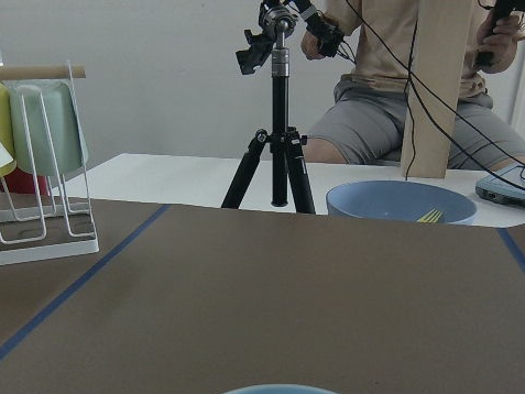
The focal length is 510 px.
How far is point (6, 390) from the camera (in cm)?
32.6
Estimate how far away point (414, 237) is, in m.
0.557
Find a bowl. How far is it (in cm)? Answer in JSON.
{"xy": [378, 198], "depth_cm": 76.9}
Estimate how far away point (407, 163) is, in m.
1.148
